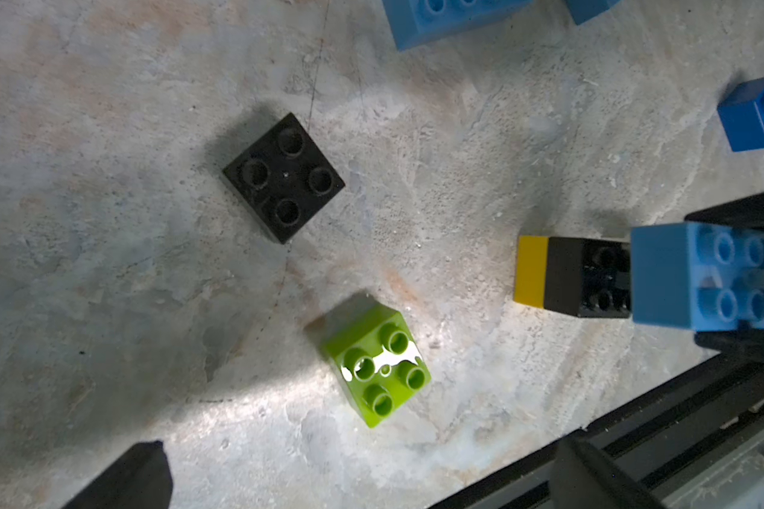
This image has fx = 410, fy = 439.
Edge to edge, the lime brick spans 3.0 centimeters.
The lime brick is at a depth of 15.5 centimeters.
